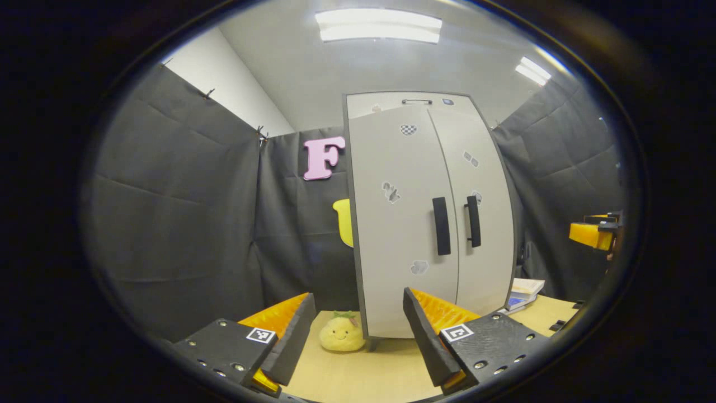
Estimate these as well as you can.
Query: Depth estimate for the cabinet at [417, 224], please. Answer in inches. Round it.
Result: Approximately 20 in.
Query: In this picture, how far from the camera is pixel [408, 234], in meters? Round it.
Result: Approximately 0.50 m.
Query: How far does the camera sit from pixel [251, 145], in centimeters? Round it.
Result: Approximately 121 cm.
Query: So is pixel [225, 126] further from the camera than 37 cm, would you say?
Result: Yes.
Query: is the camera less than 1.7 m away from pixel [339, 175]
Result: Yes.
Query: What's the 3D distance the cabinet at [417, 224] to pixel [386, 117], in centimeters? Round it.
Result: Approximately 44 cm.
